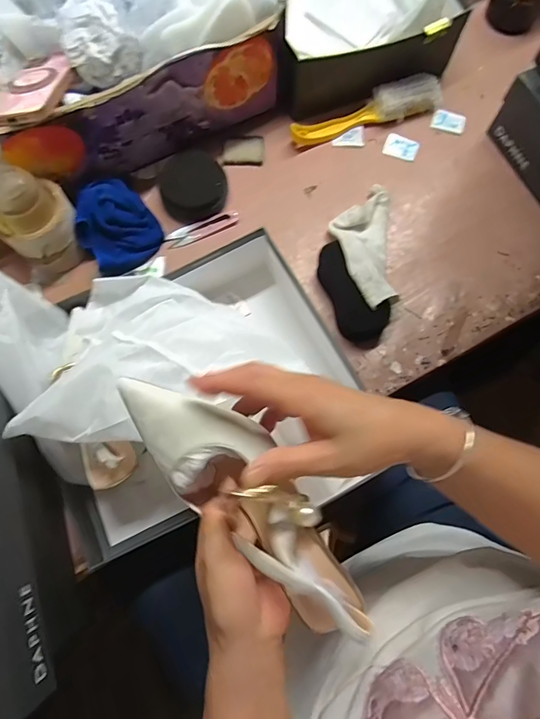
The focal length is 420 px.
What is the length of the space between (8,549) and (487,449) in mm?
391

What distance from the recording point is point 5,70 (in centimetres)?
51.7

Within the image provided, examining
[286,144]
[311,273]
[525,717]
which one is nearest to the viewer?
[525,717]

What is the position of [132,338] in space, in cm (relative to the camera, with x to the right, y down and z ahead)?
(-13.6, -2.1, 41.9)

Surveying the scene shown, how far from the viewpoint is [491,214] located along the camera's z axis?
1.950ft

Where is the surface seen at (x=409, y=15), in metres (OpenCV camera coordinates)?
(0.202, -0.497, 0.612)

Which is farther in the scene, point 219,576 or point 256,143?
point 256,143

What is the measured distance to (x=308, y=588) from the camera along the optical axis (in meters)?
0.272

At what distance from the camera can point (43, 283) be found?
1.876 feet

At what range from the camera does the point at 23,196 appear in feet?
1.557

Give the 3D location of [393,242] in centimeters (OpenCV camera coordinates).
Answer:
(16.9, -16.1, 58.3)

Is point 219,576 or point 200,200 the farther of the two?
point 200,200

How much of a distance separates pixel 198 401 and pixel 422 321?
0.354 meters

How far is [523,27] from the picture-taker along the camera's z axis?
2.160ft

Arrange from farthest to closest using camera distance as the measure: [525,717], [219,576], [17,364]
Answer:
[17,364] → [219,576] → [525,717]

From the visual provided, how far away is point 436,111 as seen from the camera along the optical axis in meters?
0.634

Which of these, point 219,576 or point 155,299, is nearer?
point 219,576

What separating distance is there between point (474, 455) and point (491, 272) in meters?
0.376

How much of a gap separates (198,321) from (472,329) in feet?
1.164

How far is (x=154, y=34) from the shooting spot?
18.40 inches

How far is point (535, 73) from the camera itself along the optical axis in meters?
0.531

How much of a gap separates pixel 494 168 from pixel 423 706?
64.8cm

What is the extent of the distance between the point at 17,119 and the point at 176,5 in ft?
0.705
